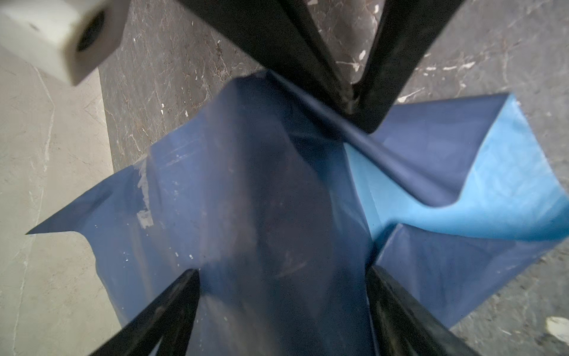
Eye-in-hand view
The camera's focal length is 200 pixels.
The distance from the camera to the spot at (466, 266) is 8 centimeters.
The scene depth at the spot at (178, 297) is 8 centimeters.
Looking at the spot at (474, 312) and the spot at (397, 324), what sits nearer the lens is the spot at (397, 324).
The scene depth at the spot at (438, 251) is 9 centimeters.
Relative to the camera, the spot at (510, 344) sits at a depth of 9 centimeters.
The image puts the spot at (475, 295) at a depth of 8 centimeters.
